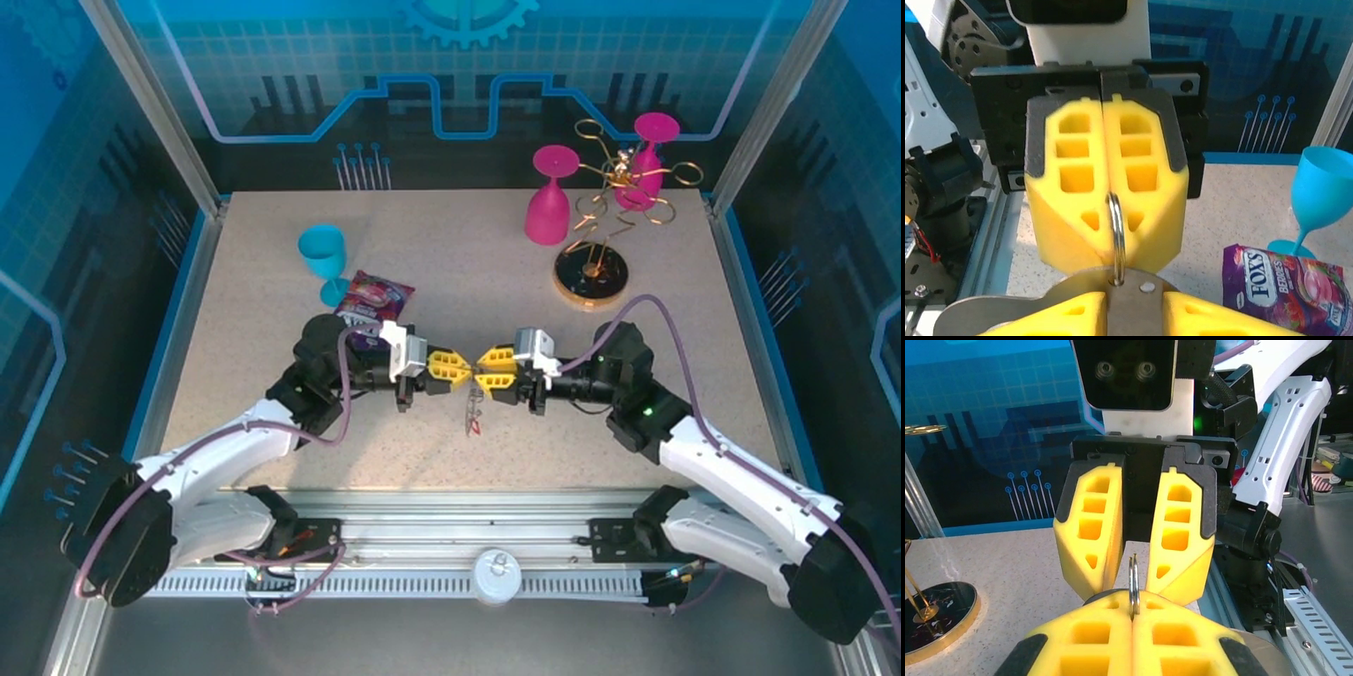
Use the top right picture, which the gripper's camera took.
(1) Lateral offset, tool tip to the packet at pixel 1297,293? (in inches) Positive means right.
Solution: 7.9
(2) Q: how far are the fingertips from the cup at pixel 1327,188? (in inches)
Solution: 15.5
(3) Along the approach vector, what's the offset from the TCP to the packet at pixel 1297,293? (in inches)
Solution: 9.7
